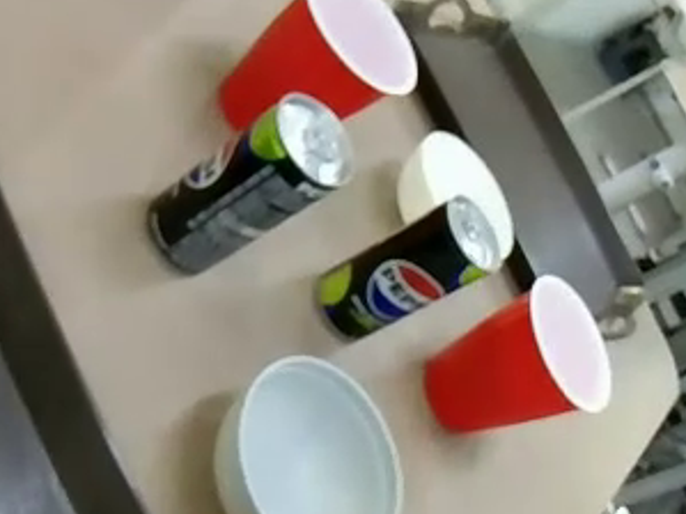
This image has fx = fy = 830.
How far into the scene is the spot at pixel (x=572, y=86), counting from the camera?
454.9cm.

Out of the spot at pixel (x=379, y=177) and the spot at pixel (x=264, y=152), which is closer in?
The spot at pixel (x=264, y=152).

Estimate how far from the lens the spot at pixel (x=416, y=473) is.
53.6cm.

